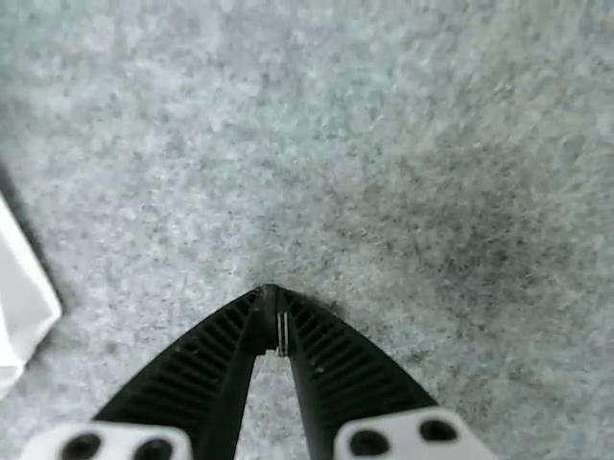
Which is at less depth: point (37,309) or point (327,372)? Answer in a sentence.
I'd say point (327,372).

How far from point (592,143) is point (37,309)? Tell me briefly.
About 5.5 inches.

Please verify whether the lens is less than 2 inches from point (83,241). (yes/no)
no

Camera distance of point (485,173)? Tell me briefly.
About 4.0 inches from the camera.

Let me check the distance from point (271,119) to point (327,372). Answer in a sentence.
They're about 2.2 inches apart.

